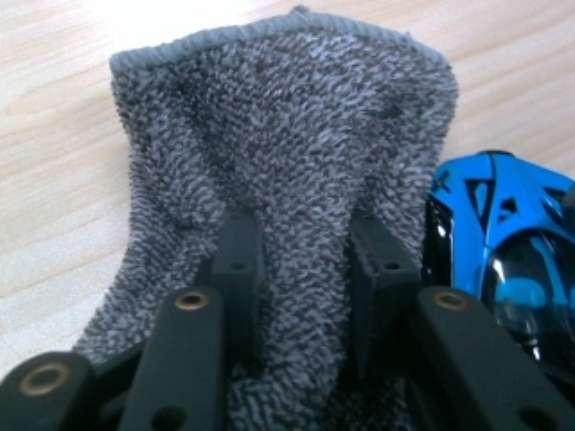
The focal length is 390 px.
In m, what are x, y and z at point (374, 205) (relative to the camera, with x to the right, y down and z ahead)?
(0.020, -0.002, 0.094)

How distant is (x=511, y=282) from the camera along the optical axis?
0.101m

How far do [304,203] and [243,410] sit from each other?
1.74 inches

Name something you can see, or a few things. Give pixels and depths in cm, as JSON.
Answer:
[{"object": "car", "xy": [511, 243], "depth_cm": 10.7}, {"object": "grey terry cloth", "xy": [286, 135], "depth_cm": 8.9}]

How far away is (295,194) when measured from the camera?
89 millimetres

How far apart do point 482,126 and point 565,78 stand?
52 millimetres

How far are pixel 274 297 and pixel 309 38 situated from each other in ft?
0.191

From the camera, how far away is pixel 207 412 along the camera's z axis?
4.5 centimetres

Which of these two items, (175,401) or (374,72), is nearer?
(175,401)

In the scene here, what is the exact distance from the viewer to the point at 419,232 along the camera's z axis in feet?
0.307

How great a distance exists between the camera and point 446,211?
0.099 metres

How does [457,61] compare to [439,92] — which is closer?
[439,92]

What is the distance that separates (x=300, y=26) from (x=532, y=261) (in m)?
0.084

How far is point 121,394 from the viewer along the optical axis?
6.0 centimetres

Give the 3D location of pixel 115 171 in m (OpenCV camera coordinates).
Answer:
(-0.056, -0.014, 0.123)

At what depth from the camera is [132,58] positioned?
85 millimetres

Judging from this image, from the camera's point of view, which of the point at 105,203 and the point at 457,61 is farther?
the point at 457,61

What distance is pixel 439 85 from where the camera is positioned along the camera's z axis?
0.100 metres
